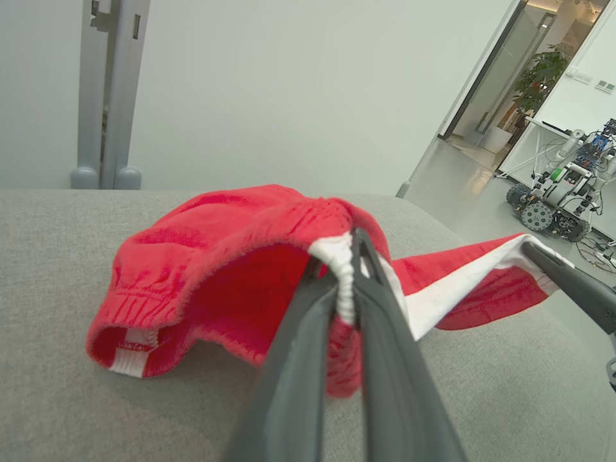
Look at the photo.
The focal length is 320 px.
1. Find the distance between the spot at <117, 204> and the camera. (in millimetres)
321
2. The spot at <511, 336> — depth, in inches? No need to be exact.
15
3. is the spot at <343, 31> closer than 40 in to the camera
Yes
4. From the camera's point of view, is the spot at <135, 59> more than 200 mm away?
Yes
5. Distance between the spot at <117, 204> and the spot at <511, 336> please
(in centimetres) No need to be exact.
48
